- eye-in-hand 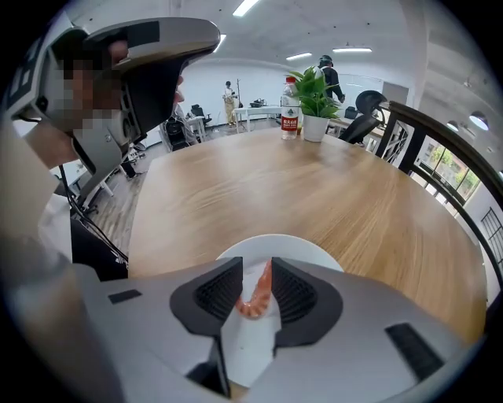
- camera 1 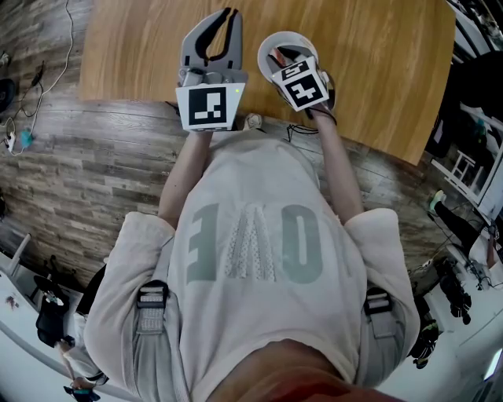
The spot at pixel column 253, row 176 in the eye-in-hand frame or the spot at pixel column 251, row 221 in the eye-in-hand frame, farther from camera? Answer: The spot at pixel column 253, row 176 in the eye-in-hand frame, by depth.
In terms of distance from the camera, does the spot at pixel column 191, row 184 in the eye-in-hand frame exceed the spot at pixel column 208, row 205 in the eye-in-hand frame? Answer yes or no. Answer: Yes.
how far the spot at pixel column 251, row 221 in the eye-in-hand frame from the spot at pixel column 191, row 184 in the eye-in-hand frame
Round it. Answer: Approximately 17 centimetres.
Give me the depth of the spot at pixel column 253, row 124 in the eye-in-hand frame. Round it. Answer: Its depth is about 433 centimetres.
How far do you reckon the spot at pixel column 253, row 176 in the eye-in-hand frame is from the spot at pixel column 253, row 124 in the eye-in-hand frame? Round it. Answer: approx 506 centimetres
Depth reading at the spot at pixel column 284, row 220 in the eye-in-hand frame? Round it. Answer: I'd estimate 17 centimetres.
